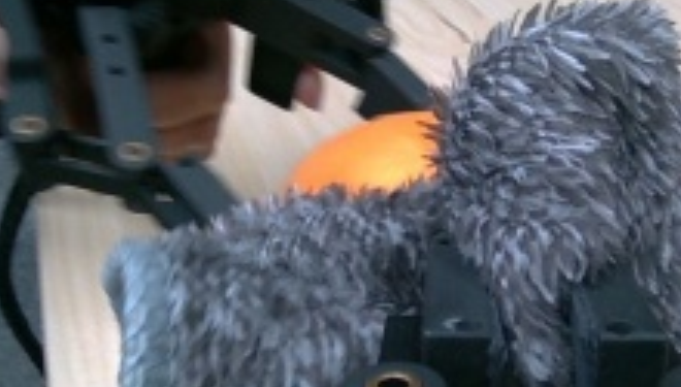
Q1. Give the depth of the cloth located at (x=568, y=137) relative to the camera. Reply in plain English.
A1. The cloth located at (x=568, y=137) sits about 9 centimeters away.

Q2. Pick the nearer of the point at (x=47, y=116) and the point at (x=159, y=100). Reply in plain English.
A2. The point at (x=47, y=116), by the look of it.

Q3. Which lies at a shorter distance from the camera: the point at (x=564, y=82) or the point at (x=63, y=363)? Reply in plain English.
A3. The point at (x=564, y=82) is closer to the camera.

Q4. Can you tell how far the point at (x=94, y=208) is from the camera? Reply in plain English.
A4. Roughly 35 centimeters.

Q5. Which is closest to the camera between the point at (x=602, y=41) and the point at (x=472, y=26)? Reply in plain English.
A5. I'd say the point at (x=602, y=41).

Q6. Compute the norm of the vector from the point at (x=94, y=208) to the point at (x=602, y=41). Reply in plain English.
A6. My estimate is 30 centimeters.

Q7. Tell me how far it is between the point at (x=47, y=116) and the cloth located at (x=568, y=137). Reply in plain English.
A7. 12 centimeters or so.

